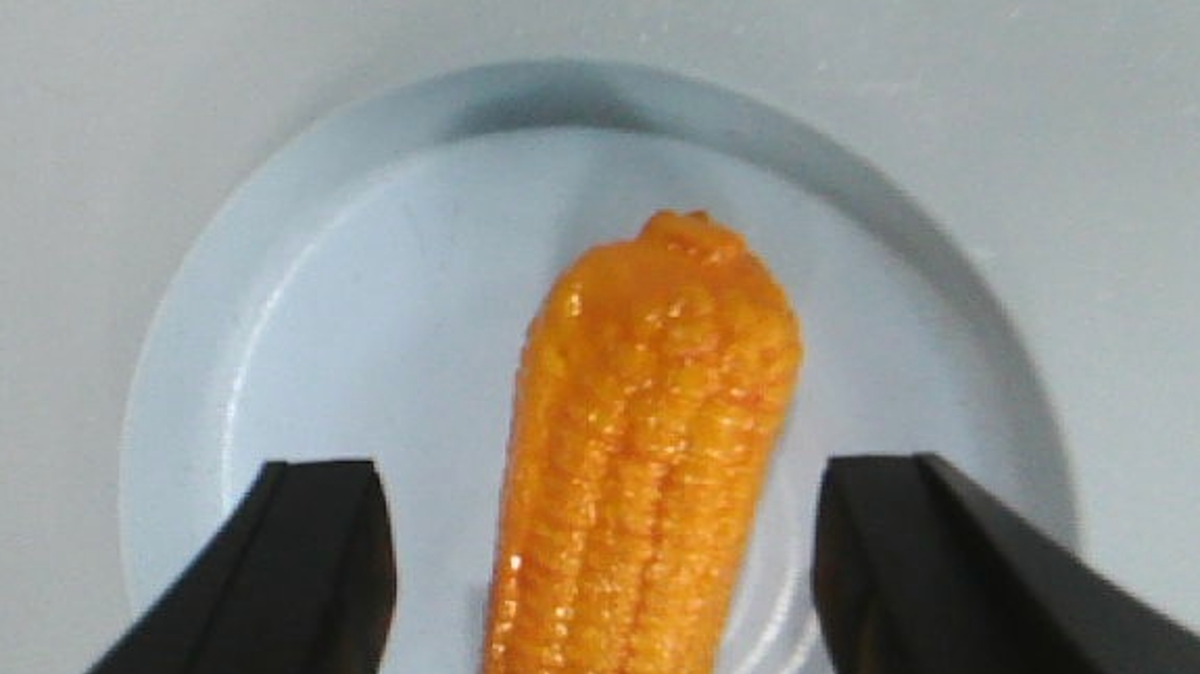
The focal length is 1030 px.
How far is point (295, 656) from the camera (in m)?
0.081
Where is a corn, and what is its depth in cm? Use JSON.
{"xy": [664, 347], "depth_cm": 15.1}
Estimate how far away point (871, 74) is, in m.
0.182
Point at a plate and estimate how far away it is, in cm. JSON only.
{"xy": [345, 316], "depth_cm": 21.6}
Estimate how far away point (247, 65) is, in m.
0.213
